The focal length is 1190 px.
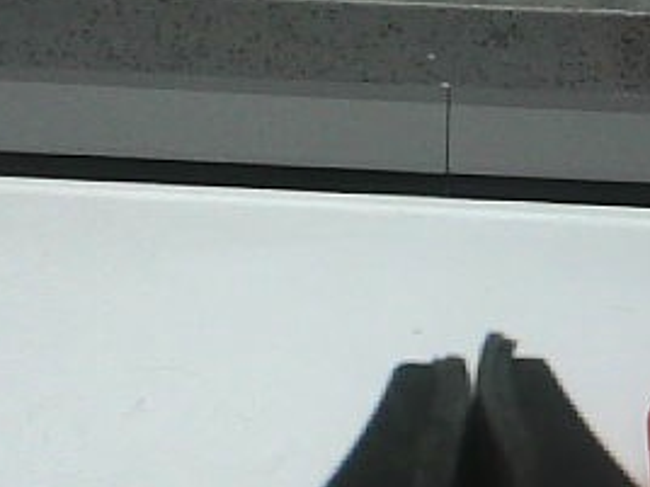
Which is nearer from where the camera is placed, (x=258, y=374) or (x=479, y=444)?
(x=479, y=444)

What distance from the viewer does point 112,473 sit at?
1.336 feet

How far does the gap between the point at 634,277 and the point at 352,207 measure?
139 millimetres

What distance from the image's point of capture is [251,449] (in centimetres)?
41.3

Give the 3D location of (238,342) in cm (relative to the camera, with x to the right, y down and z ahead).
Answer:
(-3.3, 3.8, 47.0)

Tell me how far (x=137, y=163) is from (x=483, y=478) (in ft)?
1.65

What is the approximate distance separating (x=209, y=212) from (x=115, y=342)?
0.11 meters

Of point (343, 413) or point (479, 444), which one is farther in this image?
point (343, 413)

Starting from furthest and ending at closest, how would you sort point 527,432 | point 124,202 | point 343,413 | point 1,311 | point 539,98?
1. point 124,202
2. point 539,98
3. point 1,311
4. point 343,413
5. point 527,432

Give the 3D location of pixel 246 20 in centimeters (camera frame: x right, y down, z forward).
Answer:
(-3.6, -10.1, 54.0)

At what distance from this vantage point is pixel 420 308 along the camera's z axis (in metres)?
0.48

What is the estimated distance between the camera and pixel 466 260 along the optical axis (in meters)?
0.52

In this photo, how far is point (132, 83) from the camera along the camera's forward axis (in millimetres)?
573

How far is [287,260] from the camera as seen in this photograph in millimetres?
524

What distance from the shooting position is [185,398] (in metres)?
0.44

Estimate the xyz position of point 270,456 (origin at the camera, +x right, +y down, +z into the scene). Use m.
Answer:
(-0.018, 0.071, 0.409)

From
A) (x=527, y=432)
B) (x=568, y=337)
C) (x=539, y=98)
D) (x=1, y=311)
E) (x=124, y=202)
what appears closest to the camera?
(x=527, y=432)

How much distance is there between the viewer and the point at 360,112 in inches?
22.06

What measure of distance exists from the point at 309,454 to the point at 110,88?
0.792 feet

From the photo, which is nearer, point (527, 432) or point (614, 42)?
point (527, 432)

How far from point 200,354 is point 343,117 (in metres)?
0.15

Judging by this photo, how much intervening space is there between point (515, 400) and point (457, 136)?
0.46 metres

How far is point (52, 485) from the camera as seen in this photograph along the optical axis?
403 millimetres
